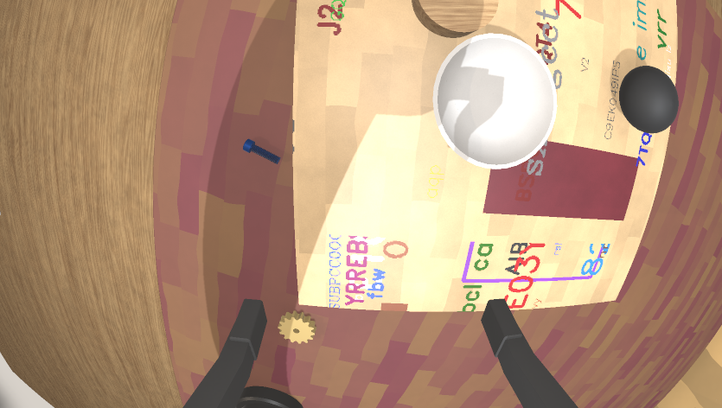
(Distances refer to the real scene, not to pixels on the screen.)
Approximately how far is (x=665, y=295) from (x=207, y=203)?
0.555m

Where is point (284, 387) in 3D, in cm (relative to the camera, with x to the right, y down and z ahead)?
(-9.1, 22.0, 32.4)

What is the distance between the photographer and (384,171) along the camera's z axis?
226 millimetres

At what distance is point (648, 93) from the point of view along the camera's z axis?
149mm

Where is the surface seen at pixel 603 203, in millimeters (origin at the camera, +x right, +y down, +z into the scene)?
(222, 0, 228)

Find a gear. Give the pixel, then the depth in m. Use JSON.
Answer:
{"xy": [297, 327], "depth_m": 0.273}

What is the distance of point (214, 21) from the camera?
0.614ft

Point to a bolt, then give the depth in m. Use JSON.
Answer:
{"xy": [258, 150], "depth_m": 0.217}

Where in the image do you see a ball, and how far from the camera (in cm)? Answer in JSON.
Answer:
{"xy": [648, 99], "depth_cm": 15.0}

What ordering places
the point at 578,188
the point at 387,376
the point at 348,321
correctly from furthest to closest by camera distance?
the point at 387,376
the point at 348,321
the point at 578,188

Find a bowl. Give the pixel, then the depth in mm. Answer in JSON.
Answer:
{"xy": [495, 101], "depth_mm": 200}

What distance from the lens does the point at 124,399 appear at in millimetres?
1552

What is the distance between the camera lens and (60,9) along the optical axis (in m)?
0.660

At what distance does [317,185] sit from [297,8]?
13.0cm

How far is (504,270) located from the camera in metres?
0.254

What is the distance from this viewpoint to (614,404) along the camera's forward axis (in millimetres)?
366

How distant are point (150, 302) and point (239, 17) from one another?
4.534ft

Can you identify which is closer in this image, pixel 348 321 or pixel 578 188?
pixel 578 188

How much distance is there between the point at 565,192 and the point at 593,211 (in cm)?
4.3

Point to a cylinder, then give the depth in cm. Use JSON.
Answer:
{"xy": [455, 13], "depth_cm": 16.1}

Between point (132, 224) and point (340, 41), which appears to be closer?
point (340, 41)

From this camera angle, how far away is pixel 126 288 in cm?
110.3
